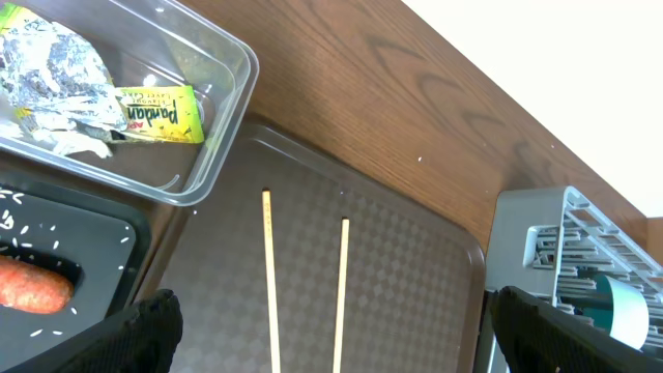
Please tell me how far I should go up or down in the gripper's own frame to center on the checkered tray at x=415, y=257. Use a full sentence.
The up/down move of the end effector in its own frame that lines it up with the checkered tray at x=415, y=257 is 20.3 centimetres down.
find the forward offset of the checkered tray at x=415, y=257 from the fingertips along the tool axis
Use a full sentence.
Moving straight along its axis, the tool tip reaches the level of the checkered tray at x=415, y=257 after 28.1 centimetres.
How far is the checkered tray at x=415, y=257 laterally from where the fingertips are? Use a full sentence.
The horizontal offset in the image from the tool tip to the checkered tray at x=415, y=257 is 10.6 centimetres to the right.
